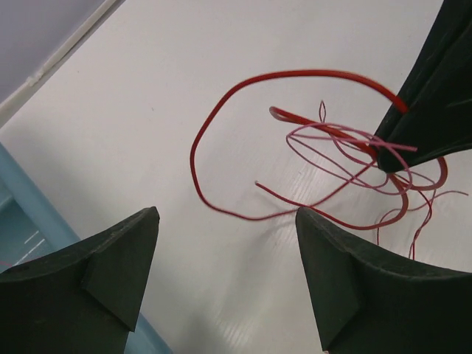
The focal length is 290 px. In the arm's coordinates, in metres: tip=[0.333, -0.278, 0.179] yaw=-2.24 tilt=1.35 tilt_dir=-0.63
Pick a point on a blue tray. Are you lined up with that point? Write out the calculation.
Blue tray: pixel (25, 241)
Where the gripper would land if it went straight down: (257, 267)
Error right in the picture ≈ -0.260 m
Error up in the picture ≈ 0.032 m
Picture right, in the arm's axes = (cos(yaw), sin(yaw)) = (cos(-2.24), sin(-2.24)) = (-0.620, -0.784)
Picture up, in the arm's axes = (-sin(yaw), cos(yaw)) = (0.784, -0.620)
Move = error right * picture right + error up * picture up = -0.260 * (-0.620, -0.784) + 0.032 * (0.784, -0.620) = (0.186, 0.184) m
New position = tip + move = (0.333, -0.278) + (0.186, 0.184) = (0.519, -0.094) m
Distance to move = sqrt(0.186^2 + 0.184^2) = 0.262 m
Lined up (within 0.02 m)? 0.262 >= 0.02, so no
